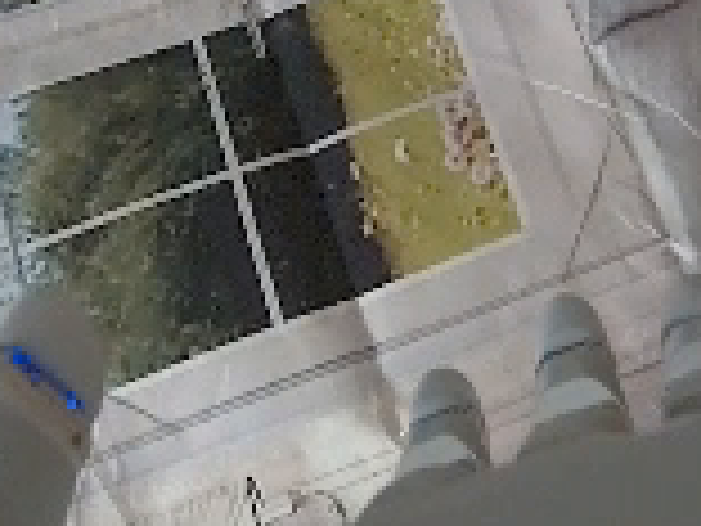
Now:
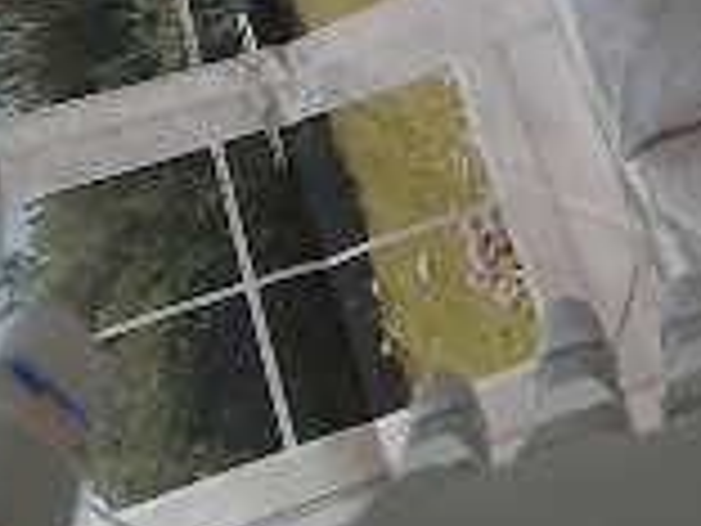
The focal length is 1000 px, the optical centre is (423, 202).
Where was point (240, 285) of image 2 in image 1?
[224, 173]
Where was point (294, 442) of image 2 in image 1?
[280, 319]
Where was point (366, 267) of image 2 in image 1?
[345, 153]
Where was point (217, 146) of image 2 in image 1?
[199, 39]
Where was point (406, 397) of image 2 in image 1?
[386, 277]
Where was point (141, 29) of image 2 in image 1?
out of view
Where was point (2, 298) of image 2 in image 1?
out of view
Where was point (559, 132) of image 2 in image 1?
[530, 18]
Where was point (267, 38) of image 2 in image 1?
out of view
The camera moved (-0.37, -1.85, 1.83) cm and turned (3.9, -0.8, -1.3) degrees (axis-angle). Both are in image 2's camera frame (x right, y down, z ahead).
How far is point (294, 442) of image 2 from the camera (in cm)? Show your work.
Same point in image 1: (280, 319)
Lens distortion: small, but non-square pixels can throw off triangulation
Depth ~ 45.1 cm
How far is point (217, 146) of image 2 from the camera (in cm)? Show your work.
Same point in image 1: (199, 39)
Lens distortion: small, but non-square pixels can throw off triangulation
Depth ~ 50.2 cm
